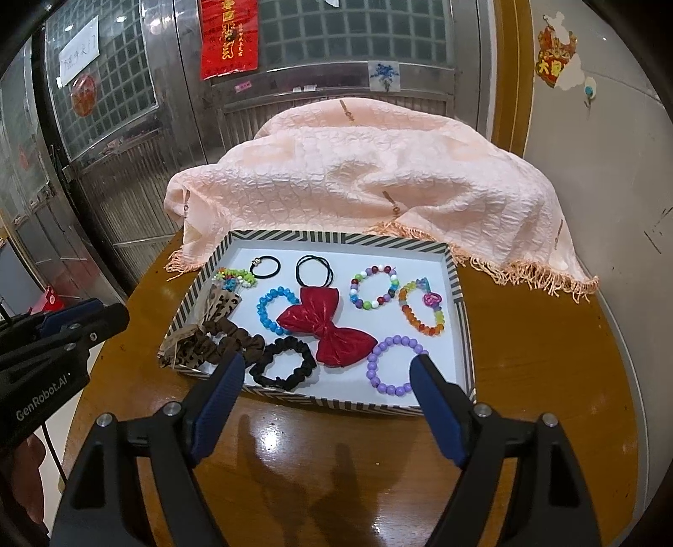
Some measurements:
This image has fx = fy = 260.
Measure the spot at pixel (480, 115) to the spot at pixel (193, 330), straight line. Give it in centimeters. Around 79.2 cm
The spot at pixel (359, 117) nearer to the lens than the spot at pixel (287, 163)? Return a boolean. False
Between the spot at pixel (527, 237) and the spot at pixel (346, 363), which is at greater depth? The spot at pixel (527, 237)
